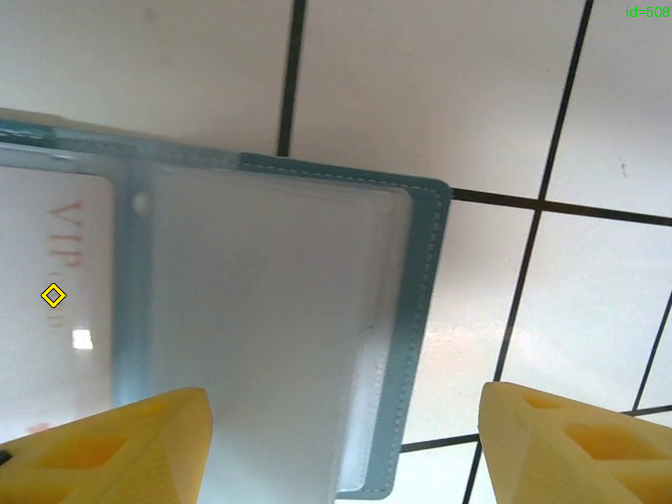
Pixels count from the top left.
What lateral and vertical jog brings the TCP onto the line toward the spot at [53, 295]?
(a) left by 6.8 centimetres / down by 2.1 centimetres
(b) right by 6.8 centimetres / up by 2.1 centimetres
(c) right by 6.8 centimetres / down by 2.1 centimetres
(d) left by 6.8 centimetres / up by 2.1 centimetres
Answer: (d) left by 6.8 centimetres / up by 2.1 centimetres
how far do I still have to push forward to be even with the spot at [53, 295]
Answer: 1.4 centimetres
